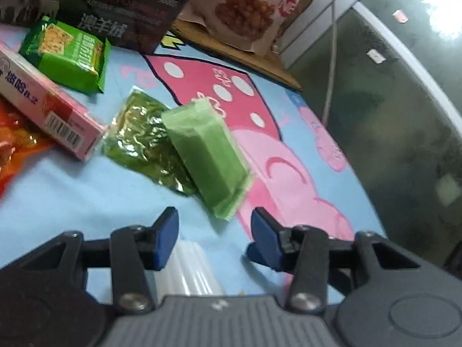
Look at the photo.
Is the blue cartoon cloth located at 304,182 supposed to come closer to the camera or go farther from the camera to get to the pale green snack packet located at 200,136?
A. closer
B. farther
Answer: A
Seen from the wrist camera, is moving the pale green snack packet located at 200,136 toward the blue cartoon cloth located at 304,182 a move to the right or to the left?
A. left
B. right
Answer: B
